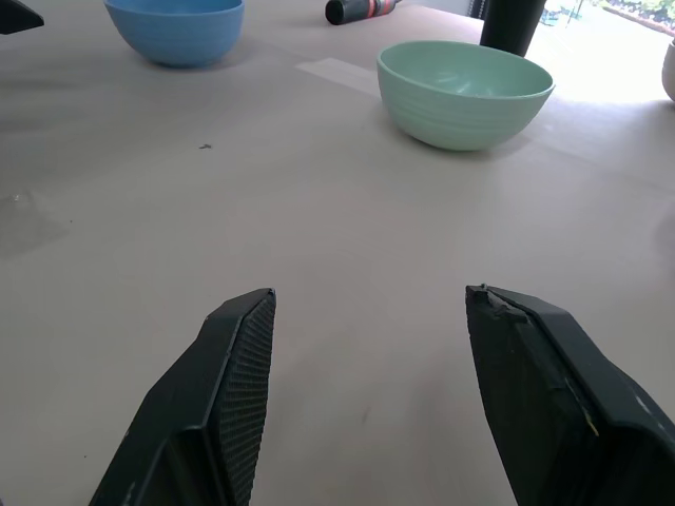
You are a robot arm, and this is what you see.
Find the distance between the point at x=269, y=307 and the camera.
9.6cm.
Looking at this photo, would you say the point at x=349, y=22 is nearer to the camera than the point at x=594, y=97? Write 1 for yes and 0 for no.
0
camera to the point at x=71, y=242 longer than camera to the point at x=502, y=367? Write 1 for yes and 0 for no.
1
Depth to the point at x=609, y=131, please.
37.7cm.
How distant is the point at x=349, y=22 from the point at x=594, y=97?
34.6cm.
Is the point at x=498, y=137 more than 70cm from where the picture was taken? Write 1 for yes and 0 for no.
0
